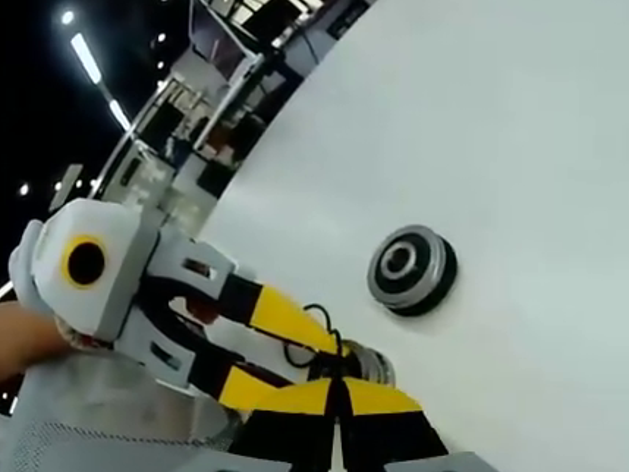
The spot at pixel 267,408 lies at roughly 0.079 meters from the camera.
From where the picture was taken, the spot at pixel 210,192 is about 3.491 meters away.
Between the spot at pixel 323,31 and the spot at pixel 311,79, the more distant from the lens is the spot at pixel 323,31.
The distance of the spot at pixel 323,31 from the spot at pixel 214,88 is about 3.103 meters.
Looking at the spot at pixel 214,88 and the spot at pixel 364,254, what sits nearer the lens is the spot at pixel 364,254.
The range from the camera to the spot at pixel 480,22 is 0.228 meters.
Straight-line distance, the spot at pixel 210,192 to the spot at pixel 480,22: 3.560 meters.
